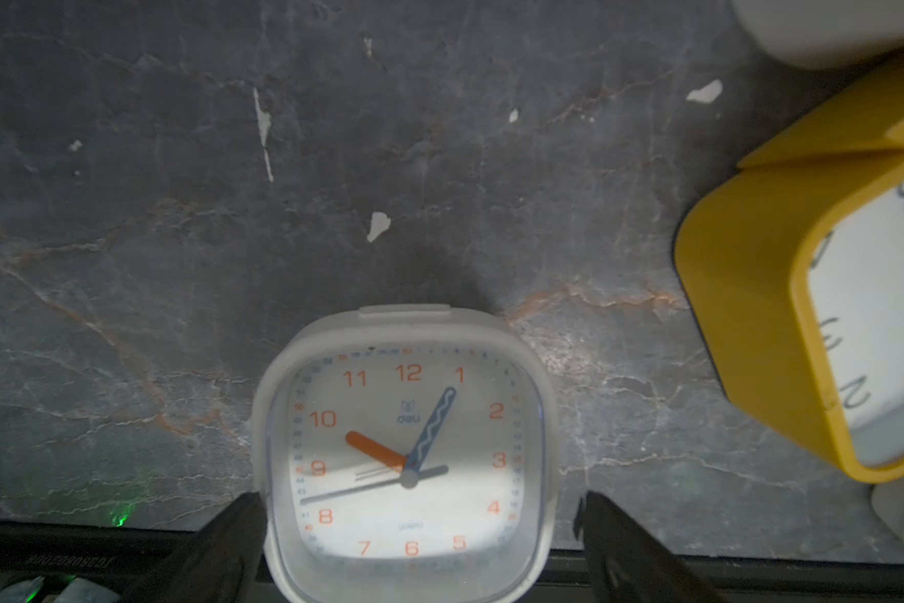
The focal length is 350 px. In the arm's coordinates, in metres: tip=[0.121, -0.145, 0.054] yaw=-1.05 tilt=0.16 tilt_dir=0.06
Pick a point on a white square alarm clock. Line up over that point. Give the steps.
White square alarm clock: pixel (407, 451)
Going straight down, the gripper lands at: (420, 461)
Gap right in the picture ~ -0.005 m
Gap up in the picture ~ 0.004 m
Picture right, in the arm's axes = (cos(yaw), sin(yaw)) = (cos(-1.05), sin(-1.05)) = (0.498, -0.867)
Picture up, in the arm's axes = (-sin(yaw), cos(yaw)) = (0.867, 0.498)
Move = gap right * picture right + gap up * picture up = -0.005 * (0.498, -0.867) + 0.004 * (0.867, 0.498) = (0.001, 0.006) m
Goal = tip + move = (0.121, -0.145) + (0.001, 0.006) = (0.122, -0.139) m
Length of the move = sqrt(0.001**2 + 0.006**2) = 0.006 m
Already lined up (within 0.02 m)? 0.006 < 0.02, so yes
